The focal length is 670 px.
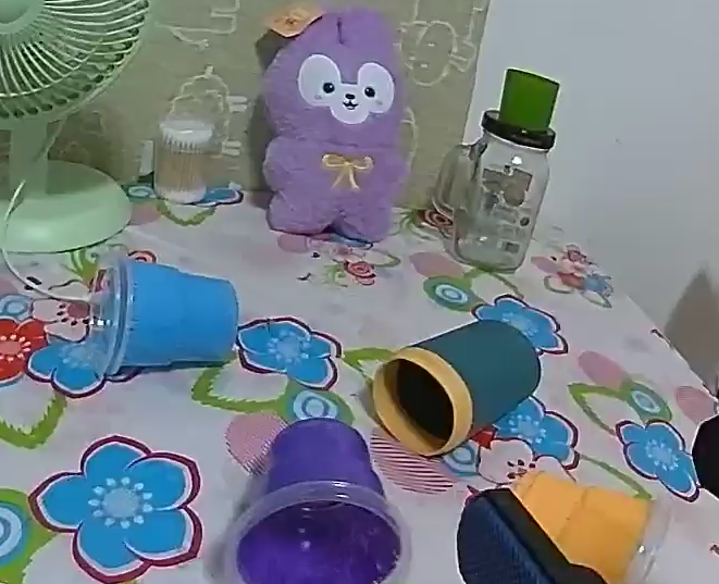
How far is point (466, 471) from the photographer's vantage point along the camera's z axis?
0.391m

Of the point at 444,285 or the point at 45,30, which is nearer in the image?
the point at 45,30

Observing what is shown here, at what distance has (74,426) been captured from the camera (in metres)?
0.341

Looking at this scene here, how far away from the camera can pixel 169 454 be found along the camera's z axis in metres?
0.345

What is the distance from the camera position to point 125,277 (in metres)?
0.368

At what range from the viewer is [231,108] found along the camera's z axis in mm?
652

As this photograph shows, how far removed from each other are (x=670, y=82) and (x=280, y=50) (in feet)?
1.664

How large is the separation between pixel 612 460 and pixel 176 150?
18.32 inches

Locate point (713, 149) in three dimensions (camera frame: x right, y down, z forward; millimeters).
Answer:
(514, -191, 840)

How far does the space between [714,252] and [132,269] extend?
2.915 feet

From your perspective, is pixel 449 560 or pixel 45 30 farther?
pixel 45 30

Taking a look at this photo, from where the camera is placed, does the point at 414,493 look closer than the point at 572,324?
Yes

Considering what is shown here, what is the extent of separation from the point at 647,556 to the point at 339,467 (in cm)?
15.1

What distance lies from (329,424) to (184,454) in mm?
92

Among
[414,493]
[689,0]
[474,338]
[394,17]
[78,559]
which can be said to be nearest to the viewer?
[78,559]

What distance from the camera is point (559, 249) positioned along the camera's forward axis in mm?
745

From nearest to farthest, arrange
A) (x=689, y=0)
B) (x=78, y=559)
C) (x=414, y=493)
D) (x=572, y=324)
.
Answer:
(x=78, y=559) → (x=414, y=493) → (x=572, y=324) → (x=689, y=0)

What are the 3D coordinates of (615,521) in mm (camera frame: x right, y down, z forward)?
(125, 103, 286)

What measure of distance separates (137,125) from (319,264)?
9.52 inches

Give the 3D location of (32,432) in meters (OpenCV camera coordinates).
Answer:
(-0.176, 0.079, 0.329)

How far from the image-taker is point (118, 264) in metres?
0.378

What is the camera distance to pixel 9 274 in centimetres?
45.6

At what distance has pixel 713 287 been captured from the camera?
967 millimetres
